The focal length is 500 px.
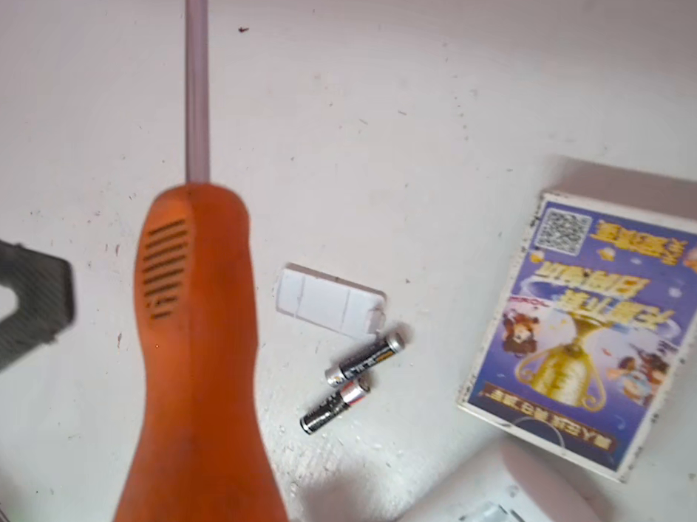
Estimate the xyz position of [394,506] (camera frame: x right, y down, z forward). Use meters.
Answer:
(0.021, 0.117, 0.261)

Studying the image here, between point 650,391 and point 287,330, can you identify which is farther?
point 287,330

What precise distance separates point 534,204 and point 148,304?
198mm

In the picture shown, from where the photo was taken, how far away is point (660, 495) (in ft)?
0.738

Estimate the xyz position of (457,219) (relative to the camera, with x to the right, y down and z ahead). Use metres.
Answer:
(0.045, -0.017, 0.253)

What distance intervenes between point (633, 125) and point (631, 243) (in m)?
0.046

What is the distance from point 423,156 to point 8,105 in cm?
37.5

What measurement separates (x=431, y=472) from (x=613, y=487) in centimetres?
6.8

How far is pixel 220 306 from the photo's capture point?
7.5 centimetres

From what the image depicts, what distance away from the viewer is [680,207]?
225 mm

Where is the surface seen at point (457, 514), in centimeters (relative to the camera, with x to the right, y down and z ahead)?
(4.4, 10.3, 23.0)

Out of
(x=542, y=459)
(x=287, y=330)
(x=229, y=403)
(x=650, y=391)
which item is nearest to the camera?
(x=229, y=403)

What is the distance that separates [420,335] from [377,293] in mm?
28

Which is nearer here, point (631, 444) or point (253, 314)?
point (253, 314)

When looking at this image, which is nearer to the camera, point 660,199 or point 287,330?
point 660,199

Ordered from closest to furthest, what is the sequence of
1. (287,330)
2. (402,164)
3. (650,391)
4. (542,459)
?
(650,391)
(542,459)
(402,164)
(287,330)

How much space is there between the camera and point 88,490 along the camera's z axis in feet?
1.164

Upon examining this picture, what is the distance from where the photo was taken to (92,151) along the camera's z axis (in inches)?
13.88

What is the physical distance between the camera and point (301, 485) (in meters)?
0.281

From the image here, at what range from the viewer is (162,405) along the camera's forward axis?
69 mm

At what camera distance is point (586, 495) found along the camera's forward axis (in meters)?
0.234

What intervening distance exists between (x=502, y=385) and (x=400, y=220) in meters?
0.084

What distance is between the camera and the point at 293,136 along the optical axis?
0.938 ft
